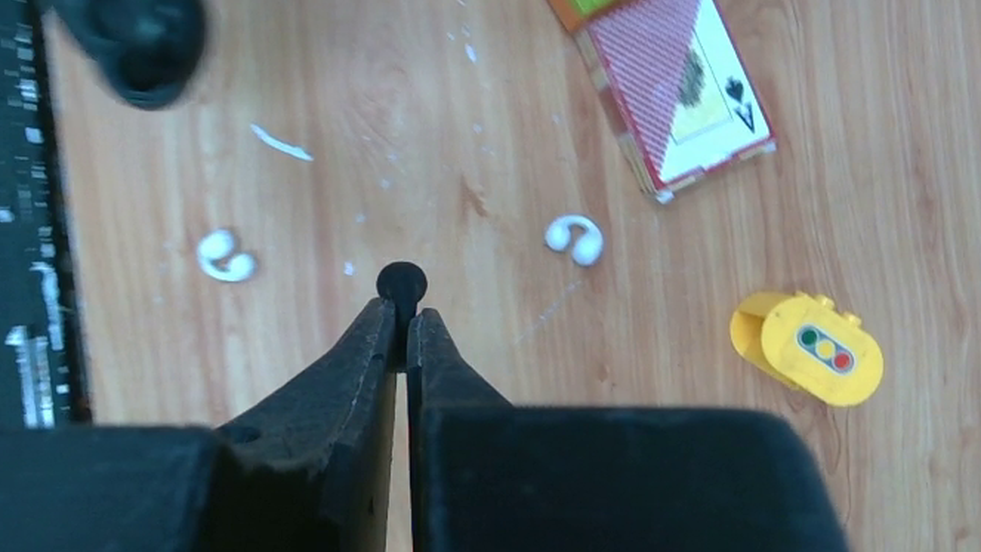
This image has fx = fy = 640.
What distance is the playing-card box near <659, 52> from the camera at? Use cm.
30.4cm
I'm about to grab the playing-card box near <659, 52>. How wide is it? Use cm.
6.8cm
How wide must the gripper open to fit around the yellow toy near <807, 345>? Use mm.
45mm
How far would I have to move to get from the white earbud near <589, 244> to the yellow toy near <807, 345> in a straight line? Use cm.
11.1cm
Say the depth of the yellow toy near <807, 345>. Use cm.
29.7cm
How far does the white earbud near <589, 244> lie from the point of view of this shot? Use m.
0.313m
